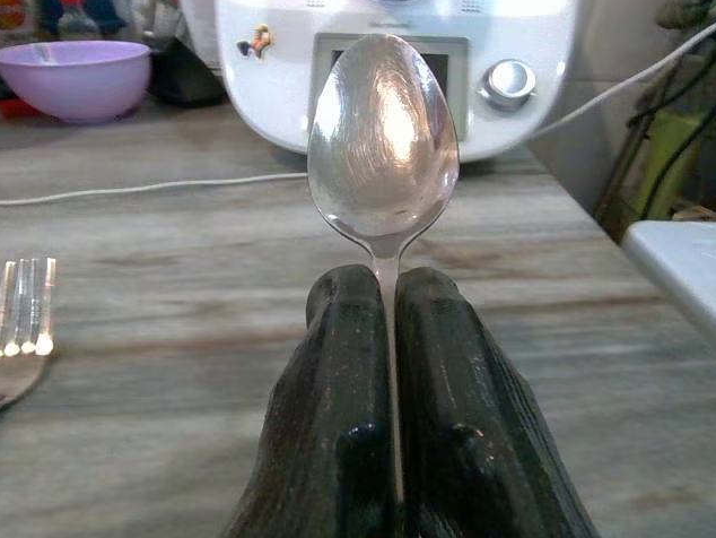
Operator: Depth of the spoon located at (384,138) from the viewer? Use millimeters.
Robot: Estimated at 119 mm.
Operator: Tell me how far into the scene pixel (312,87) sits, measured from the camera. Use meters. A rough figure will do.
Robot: Approximately 0.35 m.
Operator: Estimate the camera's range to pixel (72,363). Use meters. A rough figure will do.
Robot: About 0.19 m from the camera.
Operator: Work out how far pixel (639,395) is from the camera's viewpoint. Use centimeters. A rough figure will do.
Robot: 18 cm, roughly.
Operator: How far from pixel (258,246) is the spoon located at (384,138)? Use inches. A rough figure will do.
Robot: Somewhere around 7 in.
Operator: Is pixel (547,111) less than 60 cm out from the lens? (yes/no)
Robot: Yes
